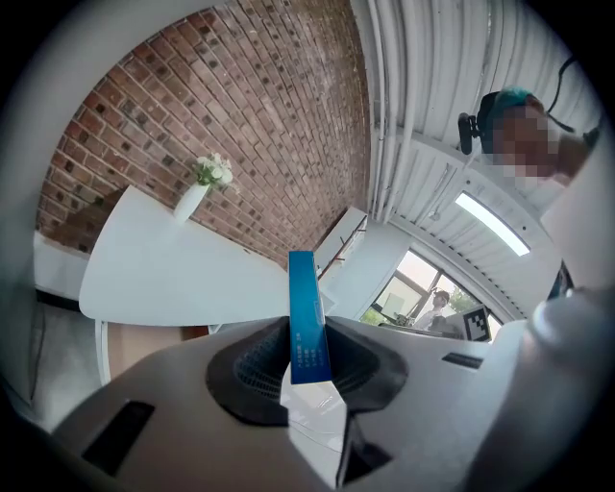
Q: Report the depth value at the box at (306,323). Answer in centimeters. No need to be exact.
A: 10 cm
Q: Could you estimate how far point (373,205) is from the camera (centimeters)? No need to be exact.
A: 246 cm
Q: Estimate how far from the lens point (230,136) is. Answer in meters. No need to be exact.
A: 0.52 m
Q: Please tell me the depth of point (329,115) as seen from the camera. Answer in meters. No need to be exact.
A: 0.82 m
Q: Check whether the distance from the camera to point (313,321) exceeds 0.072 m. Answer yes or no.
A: yes
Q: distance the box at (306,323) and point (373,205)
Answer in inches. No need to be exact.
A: 111 in
